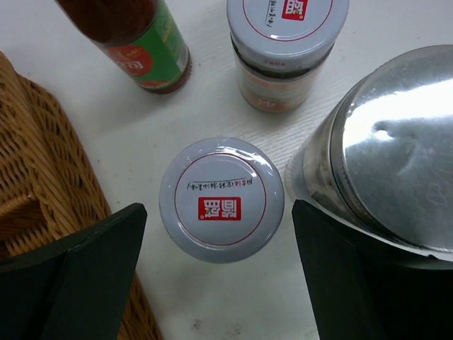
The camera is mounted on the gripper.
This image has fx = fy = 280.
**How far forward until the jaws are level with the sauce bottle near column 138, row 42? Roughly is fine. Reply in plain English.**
83 mm forward.

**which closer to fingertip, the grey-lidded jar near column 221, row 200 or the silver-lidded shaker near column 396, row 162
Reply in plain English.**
That's the grey-lidded jar.

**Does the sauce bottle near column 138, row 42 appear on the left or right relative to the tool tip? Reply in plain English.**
Left!

